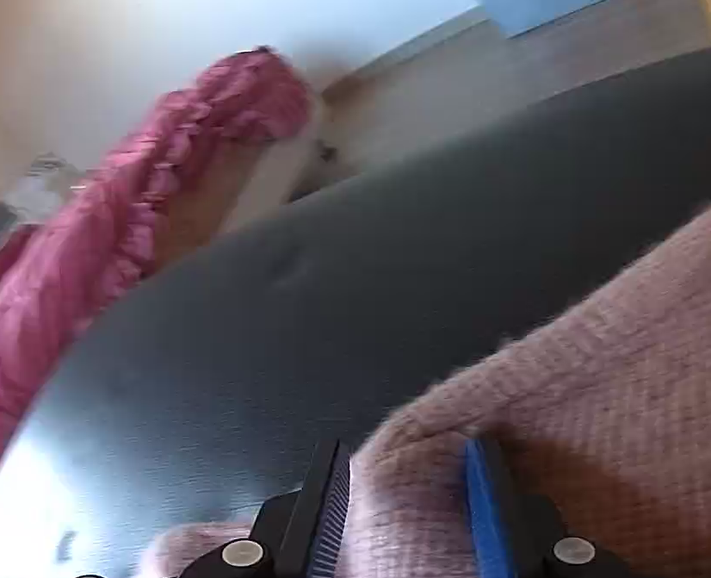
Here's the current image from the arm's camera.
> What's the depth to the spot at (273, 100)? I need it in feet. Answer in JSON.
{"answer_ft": 5.1}
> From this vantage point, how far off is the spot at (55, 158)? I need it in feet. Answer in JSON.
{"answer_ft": 9.6}
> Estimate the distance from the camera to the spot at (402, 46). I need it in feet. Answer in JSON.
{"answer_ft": 7.3}
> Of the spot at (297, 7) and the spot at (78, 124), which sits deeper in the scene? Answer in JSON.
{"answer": "spot at (78, 124)"}
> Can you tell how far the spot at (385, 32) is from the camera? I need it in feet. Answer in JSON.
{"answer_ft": 7.1}
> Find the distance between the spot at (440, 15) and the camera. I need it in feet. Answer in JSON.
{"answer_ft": 6.8}
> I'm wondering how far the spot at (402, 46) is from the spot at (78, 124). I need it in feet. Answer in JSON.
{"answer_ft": 6.3}
